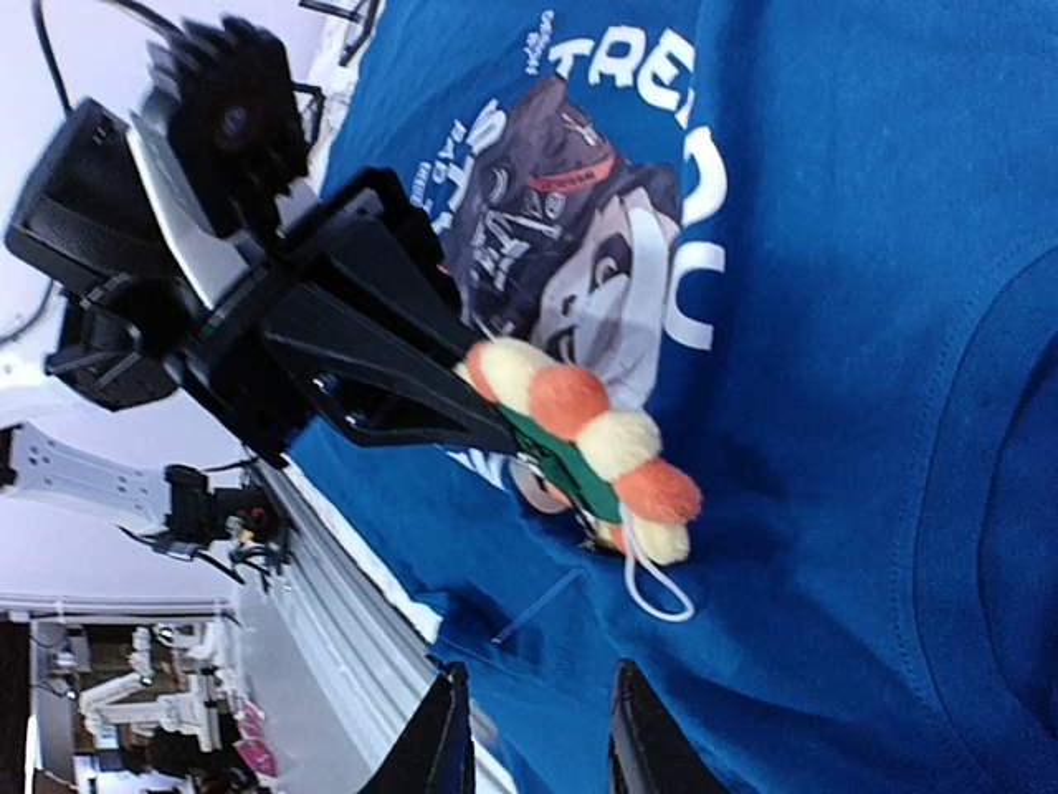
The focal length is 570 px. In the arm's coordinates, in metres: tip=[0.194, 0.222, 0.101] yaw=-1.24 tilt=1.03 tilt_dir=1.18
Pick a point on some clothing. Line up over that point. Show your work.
Clothing: at (850, 318)
Spot straight below the gripper: (708, 628)
Gap right in the image ≈ 0.036 m
Gap up in the image ≈ 0.073 m
Image right, in the arm's axes = (cos(yaw), sin(yaw)) = (cos(-1.24), sin(-1.24)) = (0.325, -0.946)
Image up, in the arm's axes = (-sin(yaw), cos(yaw)) = (0.946, 0.325)
Move = gap right * image right + gap up * image up = 0.036 * (0.325, -0.946) + 0.073 * (0.946, 0.325) = (0.081, -0.010) m
New position = tip + move = (0.194, 0.222) + (0.081, -0.010) = (0.275, 0.212) m
Length of the move = sqrt(0.081^2 + (-0.010)^2) = 0.082 m
Lined up before the move (within 0.02 m)? 0.082 >= 0.02, so no
